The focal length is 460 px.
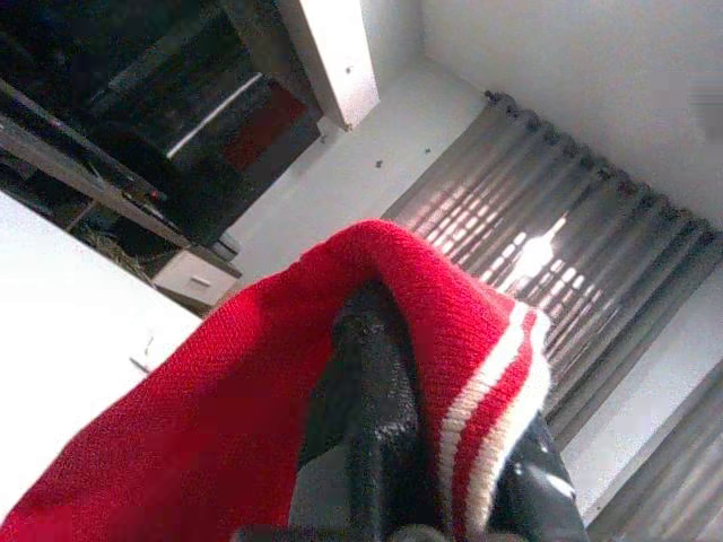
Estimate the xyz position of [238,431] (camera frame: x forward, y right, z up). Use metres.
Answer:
(0.096, -0.026, -0.034)

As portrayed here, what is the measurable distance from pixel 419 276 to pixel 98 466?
0.259 ft

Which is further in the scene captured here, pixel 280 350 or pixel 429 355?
pixel 280 350

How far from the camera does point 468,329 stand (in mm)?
61

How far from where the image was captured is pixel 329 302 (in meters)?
0.094

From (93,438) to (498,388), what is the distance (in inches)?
3.38

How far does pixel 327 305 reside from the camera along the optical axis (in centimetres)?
9.5

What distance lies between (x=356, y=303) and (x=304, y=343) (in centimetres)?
2.9

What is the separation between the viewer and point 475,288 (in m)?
0.068

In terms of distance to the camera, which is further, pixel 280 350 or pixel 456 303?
pixel 280 350

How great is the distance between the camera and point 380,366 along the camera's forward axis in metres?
0.061

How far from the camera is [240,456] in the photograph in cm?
9.6

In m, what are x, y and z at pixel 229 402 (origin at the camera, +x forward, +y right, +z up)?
(0.095, -0.028, -0.028)

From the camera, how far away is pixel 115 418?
0.312ft

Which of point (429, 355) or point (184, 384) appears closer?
point (429, 355)

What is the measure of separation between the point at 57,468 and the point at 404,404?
0.085 meters

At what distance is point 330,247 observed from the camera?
0.301 feet

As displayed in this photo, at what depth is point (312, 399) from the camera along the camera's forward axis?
65mm

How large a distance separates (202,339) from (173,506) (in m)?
0.036

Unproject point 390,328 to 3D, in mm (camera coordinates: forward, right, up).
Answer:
(67, 4, -9)
